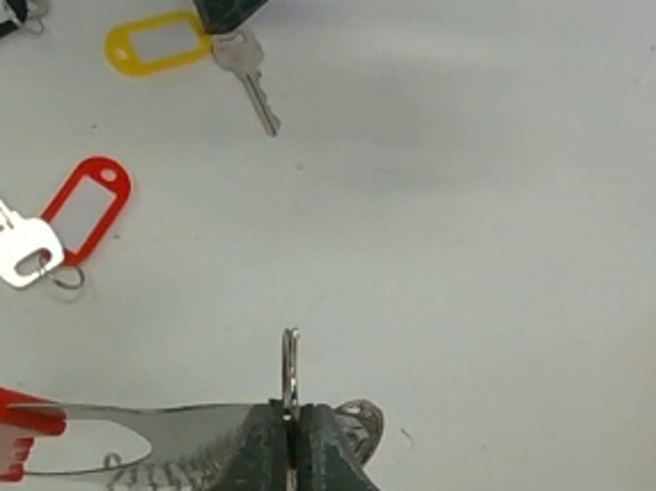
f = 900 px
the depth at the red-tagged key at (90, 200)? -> 33.3 cm
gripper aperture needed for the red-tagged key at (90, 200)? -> 2.2 cm
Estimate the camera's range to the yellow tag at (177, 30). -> 37.5 cm
